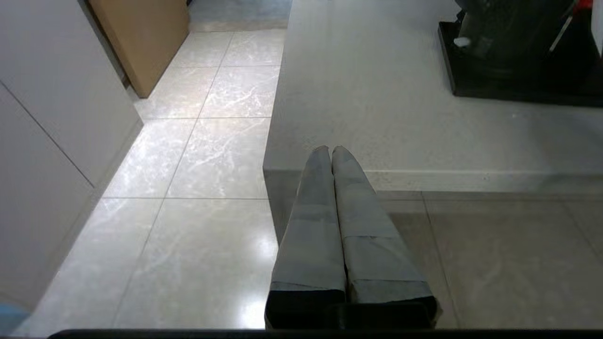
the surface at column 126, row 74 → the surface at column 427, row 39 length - 198.1cm.
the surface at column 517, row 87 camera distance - 45.1cm.
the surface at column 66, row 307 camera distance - 107.5cm.
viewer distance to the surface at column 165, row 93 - 195.3cm.
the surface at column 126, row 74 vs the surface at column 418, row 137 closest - The surface at column 418, row 137.
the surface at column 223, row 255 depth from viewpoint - 117.8cm.
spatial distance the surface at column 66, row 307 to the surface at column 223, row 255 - 57.0cm.
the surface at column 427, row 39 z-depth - 59.4cm.
